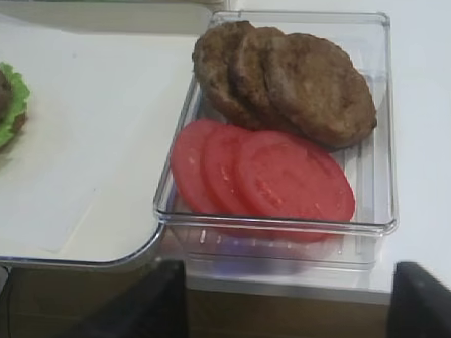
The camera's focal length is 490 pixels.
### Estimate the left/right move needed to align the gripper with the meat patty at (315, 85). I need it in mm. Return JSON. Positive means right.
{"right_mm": 18}

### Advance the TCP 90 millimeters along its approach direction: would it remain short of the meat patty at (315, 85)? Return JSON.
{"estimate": true}

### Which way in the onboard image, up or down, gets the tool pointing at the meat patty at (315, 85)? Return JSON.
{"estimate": "up"}

